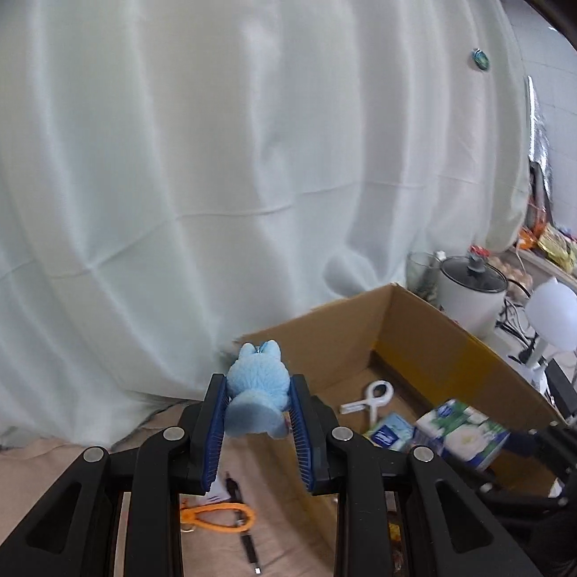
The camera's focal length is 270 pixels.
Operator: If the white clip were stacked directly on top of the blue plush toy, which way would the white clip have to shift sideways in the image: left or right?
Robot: left
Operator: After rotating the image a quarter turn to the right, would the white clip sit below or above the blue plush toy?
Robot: below
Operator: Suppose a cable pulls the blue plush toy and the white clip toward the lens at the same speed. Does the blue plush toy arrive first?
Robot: yes
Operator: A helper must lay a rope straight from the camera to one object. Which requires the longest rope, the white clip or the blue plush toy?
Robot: the white clip
